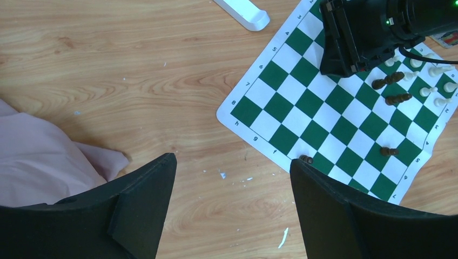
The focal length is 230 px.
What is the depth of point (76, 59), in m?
0.342
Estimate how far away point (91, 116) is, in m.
0.339
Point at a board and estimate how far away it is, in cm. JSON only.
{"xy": [335, 108], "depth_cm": 38.5}
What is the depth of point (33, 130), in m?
0.275
